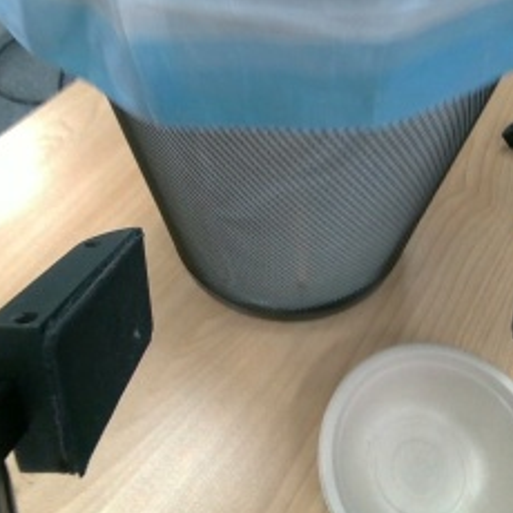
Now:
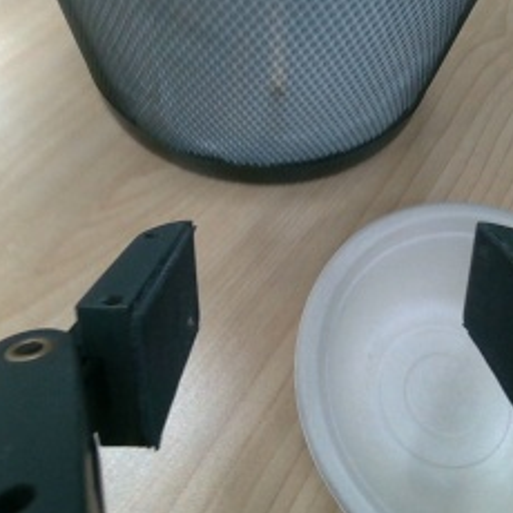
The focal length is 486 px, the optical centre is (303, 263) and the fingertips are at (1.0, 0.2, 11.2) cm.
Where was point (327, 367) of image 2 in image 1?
[338, 456]
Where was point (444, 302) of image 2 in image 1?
[421, 404]
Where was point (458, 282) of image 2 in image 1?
[430, 390]
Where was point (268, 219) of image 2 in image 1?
[298, 347]
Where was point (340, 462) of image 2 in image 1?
out of view
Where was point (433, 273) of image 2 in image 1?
[411, 386]
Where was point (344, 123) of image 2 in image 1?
[347, 272]
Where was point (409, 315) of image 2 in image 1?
[395, 412]
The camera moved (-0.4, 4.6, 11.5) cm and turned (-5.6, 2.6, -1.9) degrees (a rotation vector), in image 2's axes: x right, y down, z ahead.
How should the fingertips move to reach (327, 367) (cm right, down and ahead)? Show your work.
Match in image 1: (338, 456)
Lens distortion: small
Without the rotation = (338, 456) rotated by (5.6, -2.6, 1.9) degrees = (310, 403)
Parallax in y = 403 - 367 = 36 px
Pixels from centre = 403 - 263 = 140 px
Depth = (focal length * move down - pixels from centre * move ahead) / parallax = (486 * 4.6 - 140 * 11.5) / 36 = (2235.6 - 1610) / 36 = 625.6 / 36 = 17.4 cm
Right of the camera = (x - centre x) * depth / focal length = (327 - 303) * 17.4 / 486 = 0.9 cm
Down from the camera = (y - centre y) * depth / focal length = (367 - 263) * 17.4 / 486 = 3.7 cm
Offset = (right, down, depth) - fingertips = (0.9, 3.7, 17.4) - (1.0, 0.2, 11.2) = (-0.1, 3.5, 6.2) cm
Would closing now pinch that exact spot? no
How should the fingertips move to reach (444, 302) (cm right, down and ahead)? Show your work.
Match in image 1: (421, 404)
Lens distortion: small
Without the rotation = (421, 404) rotated by (5.6, -2.6, 1.9) degrees = (392, 356)
Parallax in y = 356 - 302 = 54 px
Pixels from centre = 356 - 263 = 93 px
Depth = (focal length * move down - pixels from centre * move ahead) / parallax = (486 * 4.6 - 93 * 11.5) / 54 = (2235.6 - 1069.5) / 54 = 1166.1 / 54 = 21.6 cm
Right of the camera = (x - centre x) * depth / focal length = (444 - 303) * 21.6 / 486 = 6.3 cm
Down from the camera = (y - centre y) * depth / focal length = (302 - 263) * 21.6 / 486 = 1.7 cm
Offset = (right, down, depth) - fingertips = (6.3, 1.7, 21.6) - (1.0, 0.2, 11.2) = (5.3, 1.5, 10.4) cm
Would closing now pinch that exact spot? no
